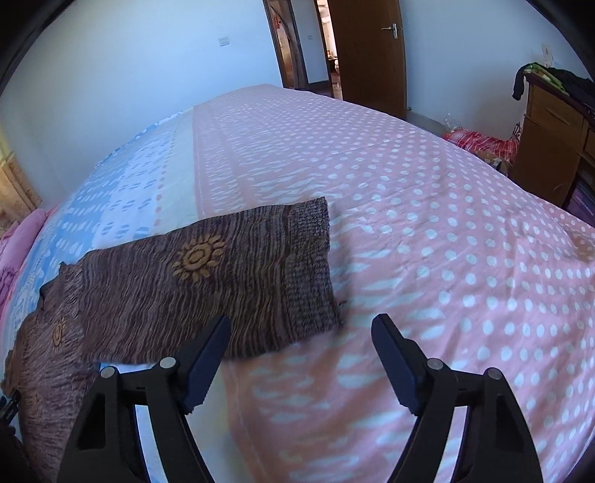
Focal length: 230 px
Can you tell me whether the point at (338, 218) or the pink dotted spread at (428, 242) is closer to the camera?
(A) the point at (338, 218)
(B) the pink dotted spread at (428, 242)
B
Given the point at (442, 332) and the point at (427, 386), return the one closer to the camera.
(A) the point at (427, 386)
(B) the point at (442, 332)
A
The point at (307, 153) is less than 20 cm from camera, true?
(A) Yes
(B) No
B
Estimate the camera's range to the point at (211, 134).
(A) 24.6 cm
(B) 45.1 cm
B
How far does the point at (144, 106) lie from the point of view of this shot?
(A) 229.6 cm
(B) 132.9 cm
B
